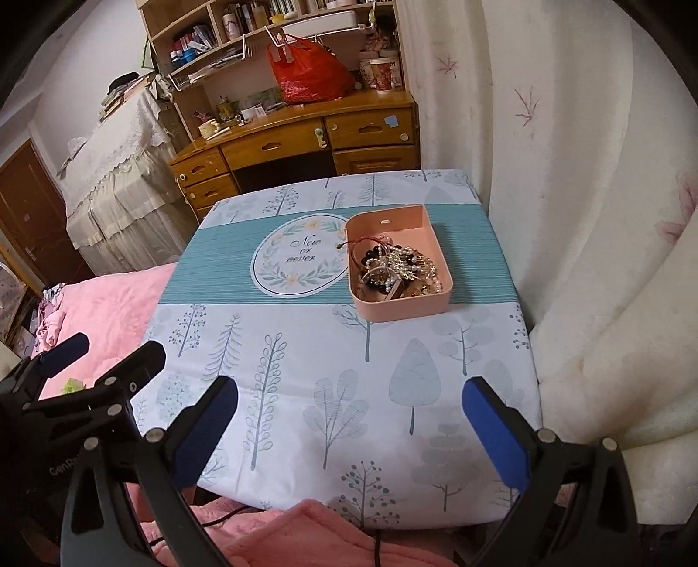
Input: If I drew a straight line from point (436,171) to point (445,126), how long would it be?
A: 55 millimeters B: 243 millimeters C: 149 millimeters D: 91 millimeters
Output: C
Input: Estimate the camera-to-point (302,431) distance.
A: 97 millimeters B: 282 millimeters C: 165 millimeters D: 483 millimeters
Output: B
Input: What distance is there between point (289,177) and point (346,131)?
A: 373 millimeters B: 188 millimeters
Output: A
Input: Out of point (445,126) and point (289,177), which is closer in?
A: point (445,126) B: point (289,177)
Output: A
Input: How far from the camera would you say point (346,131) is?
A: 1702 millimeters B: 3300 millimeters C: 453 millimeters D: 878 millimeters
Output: D
